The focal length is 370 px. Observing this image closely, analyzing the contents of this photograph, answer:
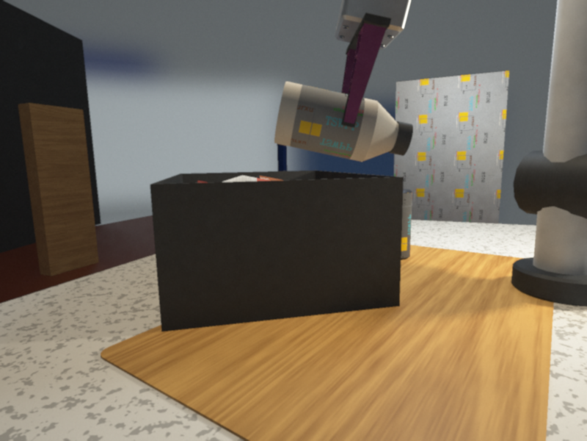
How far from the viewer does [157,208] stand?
0.406m

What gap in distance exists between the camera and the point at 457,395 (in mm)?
303

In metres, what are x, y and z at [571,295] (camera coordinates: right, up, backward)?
(0.358, -0.097, -0.477)

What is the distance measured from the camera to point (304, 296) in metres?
0.459

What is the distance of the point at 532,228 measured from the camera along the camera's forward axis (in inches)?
40.15

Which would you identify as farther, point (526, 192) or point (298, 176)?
point (298, 176)

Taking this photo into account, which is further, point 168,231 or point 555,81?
point 555,81

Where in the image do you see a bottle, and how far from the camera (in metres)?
(325, 131), 0.324 metres

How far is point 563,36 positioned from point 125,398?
64.2 cm

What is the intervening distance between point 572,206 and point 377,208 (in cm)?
25.5

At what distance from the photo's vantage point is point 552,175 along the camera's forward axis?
0.490m

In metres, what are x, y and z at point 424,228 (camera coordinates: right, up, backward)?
(0.371, -0.022, -1.048)

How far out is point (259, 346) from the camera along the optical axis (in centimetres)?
39.0

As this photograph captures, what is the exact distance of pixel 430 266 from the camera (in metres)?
0.668

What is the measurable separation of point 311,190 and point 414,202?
1531 millimetres

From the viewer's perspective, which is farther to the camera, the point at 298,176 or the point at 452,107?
the point at 452,107

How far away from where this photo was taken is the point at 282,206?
435 millimetres

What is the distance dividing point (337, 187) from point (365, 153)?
4.55 inches
